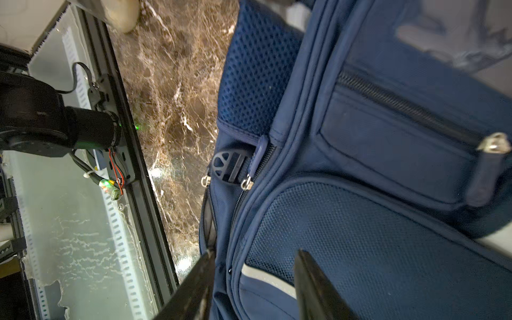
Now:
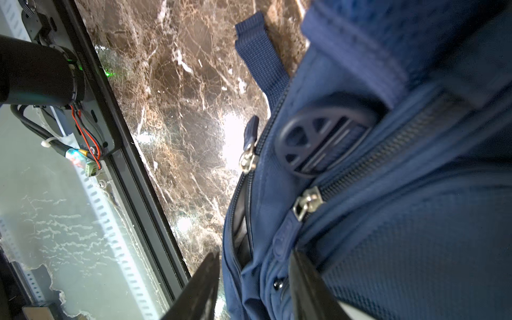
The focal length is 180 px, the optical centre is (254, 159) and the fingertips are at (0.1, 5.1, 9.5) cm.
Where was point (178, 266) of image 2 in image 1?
[170, 278]
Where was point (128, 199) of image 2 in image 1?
[138, 219]
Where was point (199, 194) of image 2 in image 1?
[191, 215]
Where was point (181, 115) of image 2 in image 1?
[183, 157]
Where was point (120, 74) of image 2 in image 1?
[145, 129]
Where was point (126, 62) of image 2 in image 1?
[150, 122]
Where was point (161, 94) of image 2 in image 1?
[171, 143]
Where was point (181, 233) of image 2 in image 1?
[176, 248]
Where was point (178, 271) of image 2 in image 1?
[170, 282]
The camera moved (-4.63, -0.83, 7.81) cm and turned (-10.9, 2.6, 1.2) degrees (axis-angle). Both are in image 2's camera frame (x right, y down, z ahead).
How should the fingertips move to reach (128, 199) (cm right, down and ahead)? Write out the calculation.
Same point in image 1: (138, 219)
Lens distortion: small, but non-square pixels can throw off triangulation
Depth by eye ~ 25.3 cm
Right of the camera ~ -17.7 cm
Down from the camera ~ 5.2 cm
Offset = (right, down, depth) - fingertips = (-17.7, 5.2, 25.3) - (0.1, 5.1, 9.5) = (-17.8, 0.1, 15.8) cm
Is that point where the fingertips would close? no
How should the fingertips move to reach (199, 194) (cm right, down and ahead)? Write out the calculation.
Same point in image 1: (191, 215)
Lens distortion: small
Corrected for the turn = (191, 215) rotated by (10.9, -2.6, -1.2) degrees = (185, 181)
Shift in x = 185 - 199 = -14 px
Pixels from centre = 185 - 254 = -69 px
Depth = (focal length * move right - pixels from centre * move ahead) / shift = (180 * (-4.63) - (-69) * 7.81) / (-14) = (-833.4 - (-538.89)) / (-14) = -294.51 / (-14) = 21.0 cm
Right of the camera ~ -6.3 cm
Down from the camera ~ 3.8 cm
Offset = (right, down, depth) - fingertips = (-6.3, 3.8, 21.0) - (0.1, 5.1, 9.5) = (-6.4, -1.3, 11.5) cm
Is that point where the fingertips would close? no
